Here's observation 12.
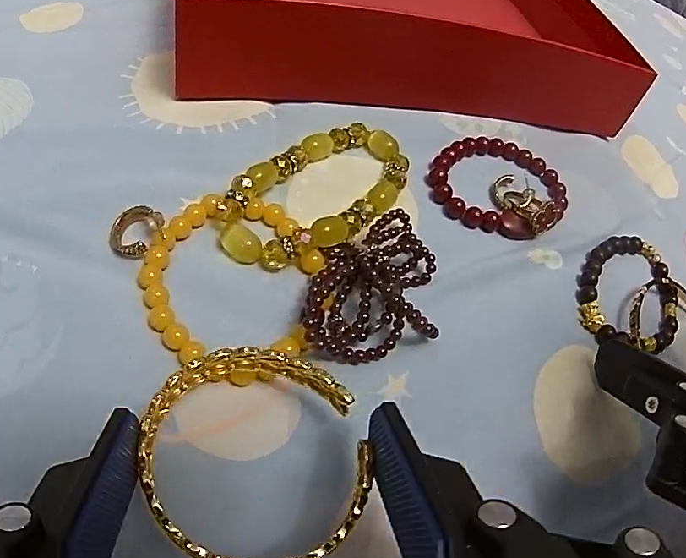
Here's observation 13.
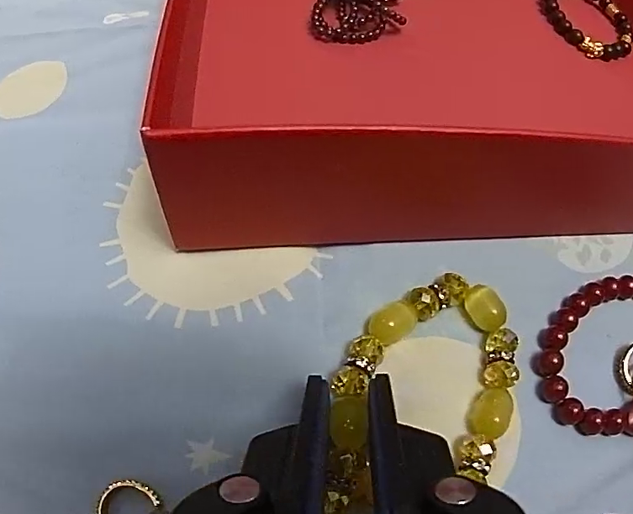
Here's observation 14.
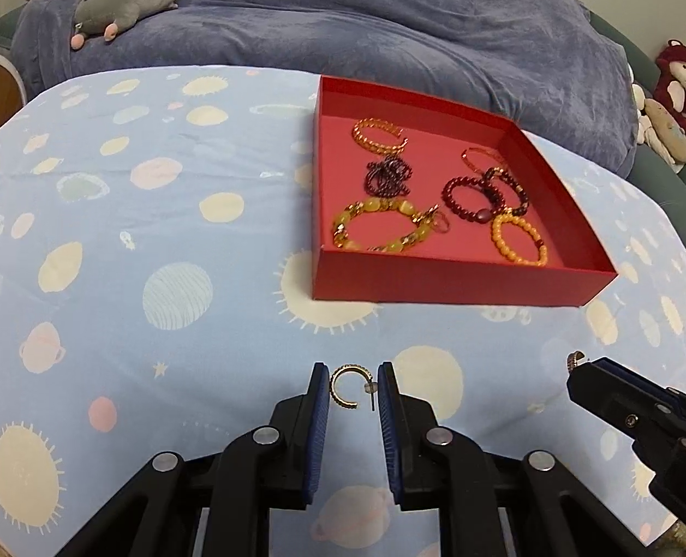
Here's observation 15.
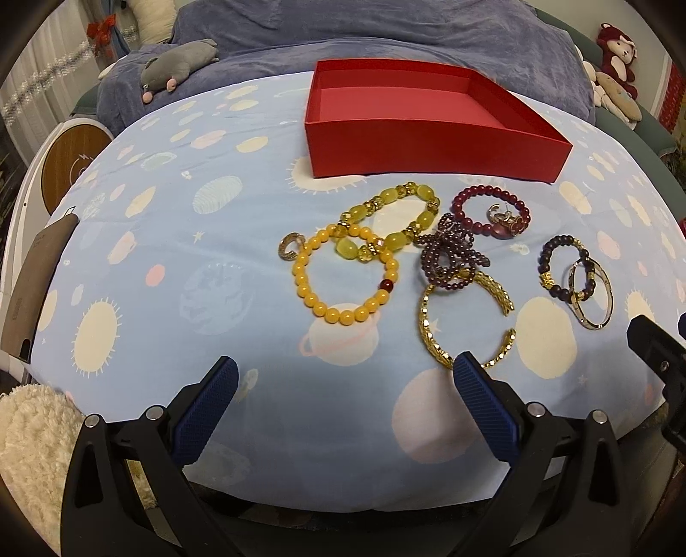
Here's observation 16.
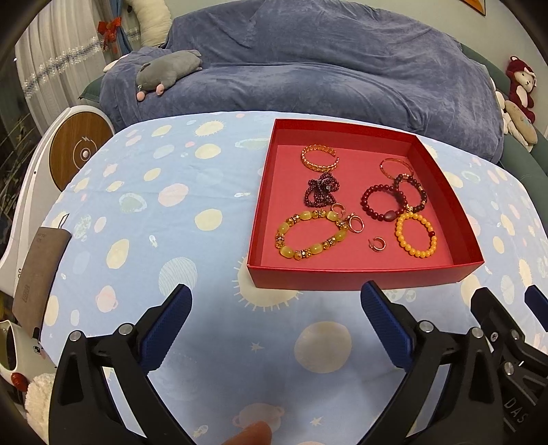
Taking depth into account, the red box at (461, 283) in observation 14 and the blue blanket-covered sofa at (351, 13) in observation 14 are 115 centimeters apart.
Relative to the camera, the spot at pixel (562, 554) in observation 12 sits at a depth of 7 centimeters.
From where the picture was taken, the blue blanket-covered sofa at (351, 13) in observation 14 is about 89 centimeters away.
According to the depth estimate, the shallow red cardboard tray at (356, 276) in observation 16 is 15 centimeters from the camera.
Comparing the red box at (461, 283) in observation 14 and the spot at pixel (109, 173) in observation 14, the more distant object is the spot at pixel (109, 173) in observation 14.
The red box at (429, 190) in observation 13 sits 13 centimeters from the camera.
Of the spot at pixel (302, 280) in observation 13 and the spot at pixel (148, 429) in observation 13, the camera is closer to the spot at pixel (148, 429) in observation 13.
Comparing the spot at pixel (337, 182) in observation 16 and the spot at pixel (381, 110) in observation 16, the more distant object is the spot at pixel (381, 110) in observation 16.
